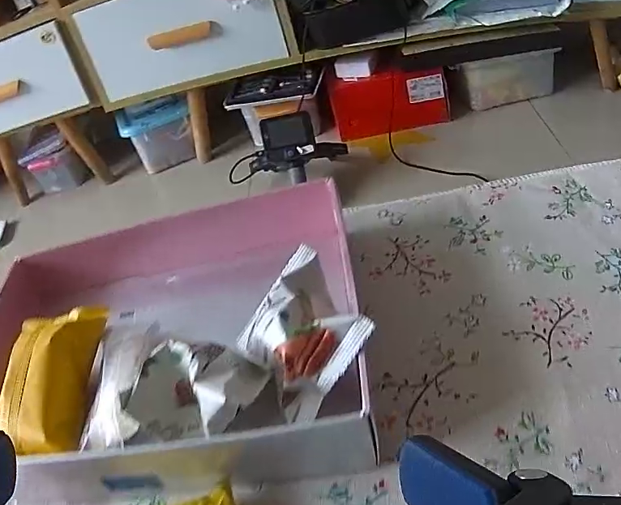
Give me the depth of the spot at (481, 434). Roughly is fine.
About 287 mm
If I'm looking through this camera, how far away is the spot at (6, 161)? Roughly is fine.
About 1197 mm
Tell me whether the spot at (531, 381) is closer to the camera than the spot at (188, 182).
Yes
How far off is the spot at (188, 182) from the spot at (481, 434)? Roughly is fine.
About 983 mm
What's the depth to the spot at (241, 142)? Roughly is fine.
About 1244 mm
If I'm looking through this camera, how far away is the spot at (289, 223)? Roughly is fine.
About 421 mm
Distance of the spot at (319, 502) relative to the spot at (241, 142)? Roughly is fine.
About 1043 mm
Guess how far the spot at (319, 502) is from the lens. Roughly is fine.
About 274 mm
